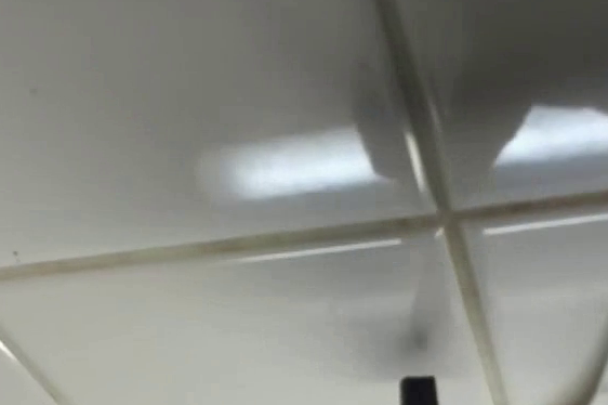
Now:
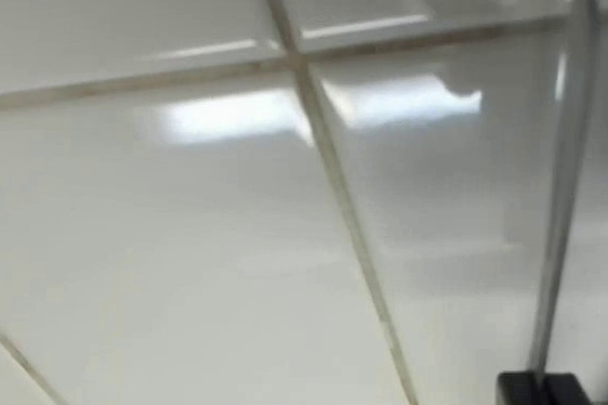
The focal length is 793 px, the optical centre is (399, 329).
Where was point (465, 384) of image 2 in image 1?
out of view
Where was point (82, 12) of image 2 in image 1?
[232, 178]
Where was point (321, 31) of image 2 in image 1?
[476, 191]
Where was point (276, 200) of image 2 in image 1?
[410, 340]
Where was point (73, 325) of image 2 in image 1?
out of view
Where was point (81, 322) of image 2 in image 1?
out of view
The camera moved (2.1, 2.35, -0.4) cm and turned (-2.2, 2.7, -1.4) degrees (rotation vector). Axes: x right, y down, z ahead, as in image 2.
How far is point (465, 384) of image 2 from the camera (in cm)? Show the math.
In image 1: out of view, so can't triangulate
Estimated depth ≈ 21.3 cm
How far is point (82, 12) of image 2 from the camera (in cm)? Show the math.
In image 1: (232, 178)
Lens distortion: small
With the camera's turn undone = (232, 178) rotated by (2.2, -2.7, 1.4) degrees = (195, 140)
Shift in y = 140 − 12 = 128 px
Pixels from centre = 140 − 329 = -189 px
Depth = (focal length × move down − pixels from centre × move ahead) ÷ shift = (793 × 2.35 − (-189) × (-0.4)) ÷ 128 = (1863.55 − 75.6) ÷ 128 = 1787.95 ÷ 128 = 14.0 cm
